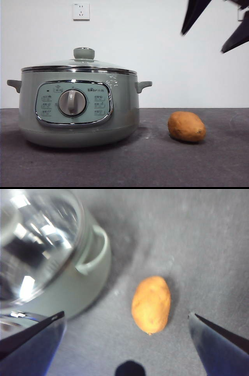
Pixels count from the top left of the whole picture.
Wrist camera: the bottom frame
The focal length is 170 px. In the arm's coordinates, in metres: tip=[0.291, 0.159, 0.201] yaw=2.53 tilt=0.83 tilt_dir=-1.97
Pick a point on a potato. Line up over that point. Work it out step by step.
Potato: at (151, 304)
Spot straight below the gripper: (151, 343)
Gap right in the picture ≈ 0.009 m
Gap up in the picture ≈ 0.050 m
Picture right, in the arm's axes = (cos(yaw), sin(yaw)) = (cos(2.53), sin(2.53)) = (-0.819, 0.574)
Picture up, in the arm's axes = (-sin(yaw), cos(yaw)) = (-0.574, -0.819)
Move = gap right · picture right + gap up · picture up = 0.009 · (-0.819, 0.574) + 0.050 · (-0.574, -0.819) = (-0.036, -0.036) m
New position = tip + move = (0.291, 0.159) + (-0.036, -0.036) = (0.255, 0.123) m
Length of the move = √((-0.036)² + (-0.036)²) = 0.051 m
Lined up to begin with (within 0.02 m)? 0.051 ≥ 0.02, so no
